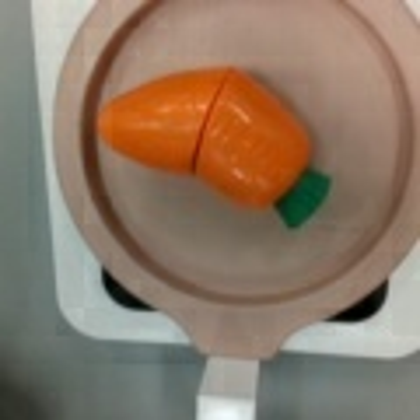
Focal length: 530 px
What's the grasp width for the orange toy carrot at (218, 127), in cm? 3.2 centimetres.
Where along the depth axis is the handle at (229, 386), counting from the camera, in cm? 18.2 centimetres.
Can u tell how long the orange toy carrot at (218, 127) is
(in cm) 6.0 centimetres.
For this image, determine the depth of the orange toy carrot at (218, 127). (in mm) 151 millimetres.
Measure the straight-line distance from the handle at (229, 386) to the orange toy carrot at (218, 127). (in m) 0.089 metres.
